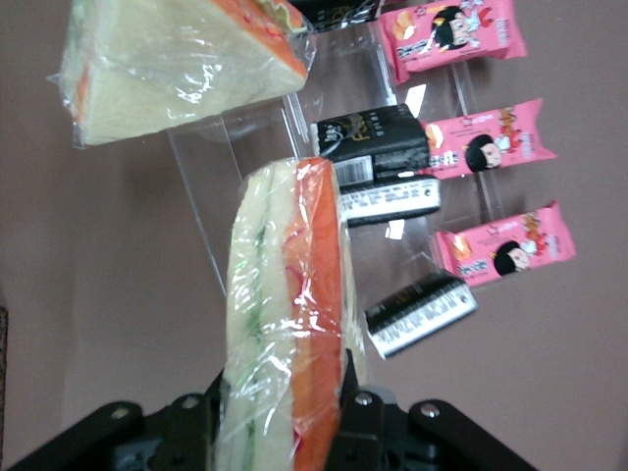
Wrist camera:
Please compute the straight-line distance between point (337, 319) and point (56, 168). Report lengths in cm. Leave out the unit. 39.5
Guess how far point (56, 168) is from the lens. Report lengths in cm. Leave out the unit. 38.6
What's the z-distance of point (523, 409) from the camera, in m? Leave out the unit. 0.412
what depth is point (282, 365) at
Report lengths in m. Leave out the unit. 0.112
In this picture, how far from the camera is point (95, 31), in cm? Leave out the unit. 14.8
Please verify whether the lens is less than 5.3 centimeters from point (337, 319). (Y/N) N
